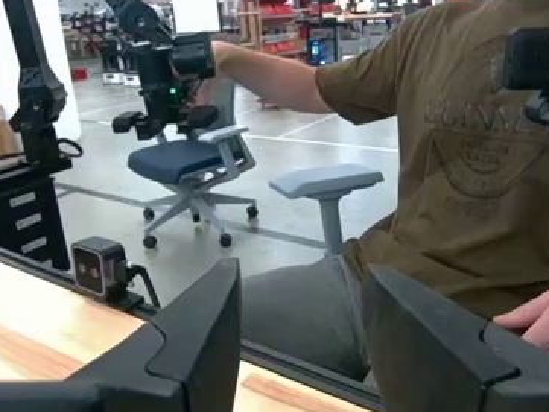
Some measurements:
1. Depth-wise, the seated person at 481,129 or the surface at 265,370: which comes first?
surface at 265,370
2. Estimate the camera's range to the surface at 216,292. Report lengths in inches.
3.4
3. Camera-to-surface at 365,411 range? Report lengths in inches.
12.4
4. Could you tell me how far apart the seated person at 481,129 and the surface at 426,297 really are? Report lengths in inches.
20.6
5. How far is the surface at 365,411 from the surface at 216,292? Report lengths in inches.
10.4
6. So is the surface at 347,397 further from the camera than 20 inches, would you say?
No.
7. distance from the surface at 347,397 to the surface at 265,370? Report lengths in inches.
2.5
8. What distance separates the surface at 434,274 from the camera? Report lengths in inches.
23.4
